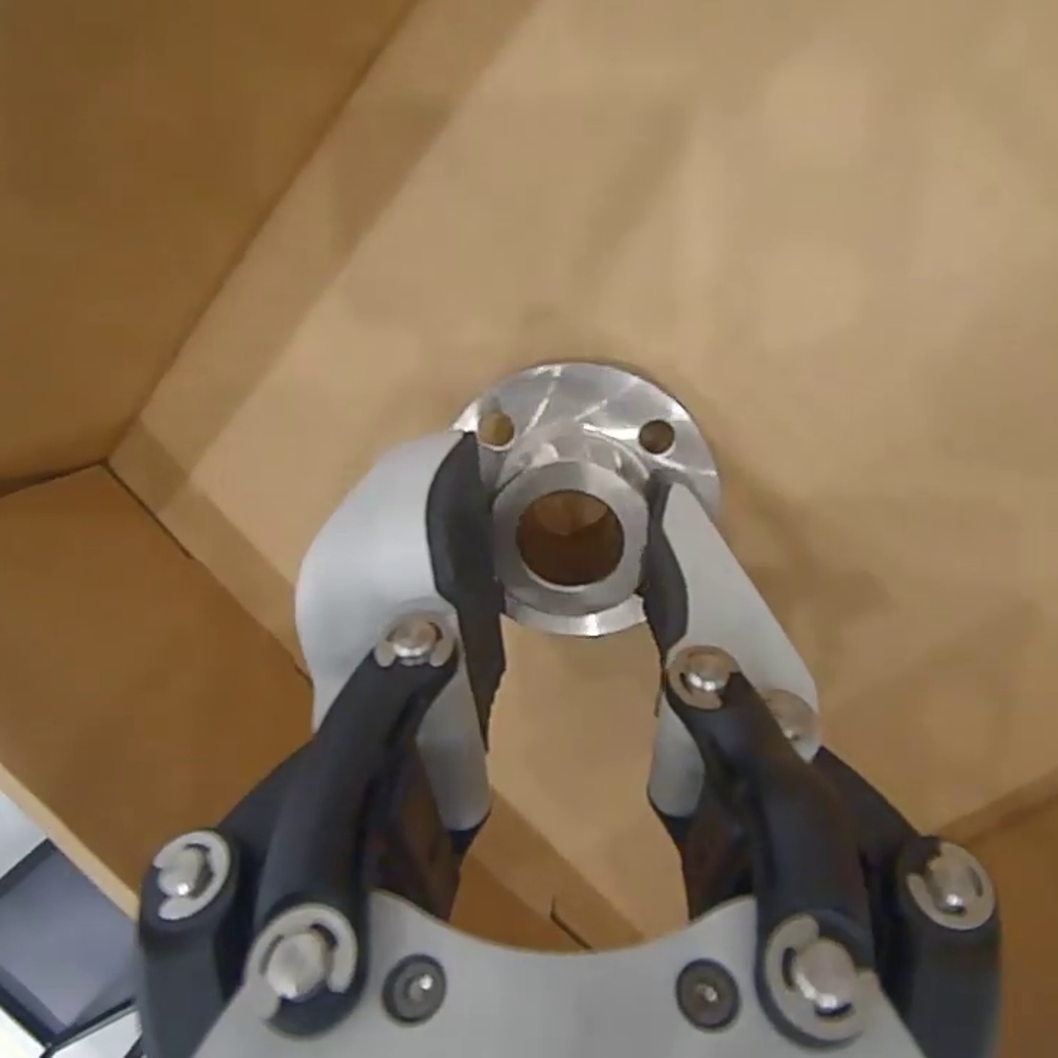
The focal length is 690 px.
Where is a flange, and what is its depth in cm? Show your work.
Pixel: (572, 441)
Edge pixels: (563, 362), (634, 624)
Span in pixels = sqrt((634 - 563)**2 + (624 - 362)**2) = 271 px
Real span ~ 5.5 cm
Depth = focal length * real span / span in pixels = 690 * 5.5 / 271 = 14.0 cm
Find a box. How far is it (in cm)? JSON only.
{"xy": [957, 198], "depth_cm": 11.9}
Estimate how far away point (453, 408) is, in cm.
15.0
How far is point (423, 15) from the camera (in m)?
0.128
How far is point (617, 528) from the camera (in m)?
0.140
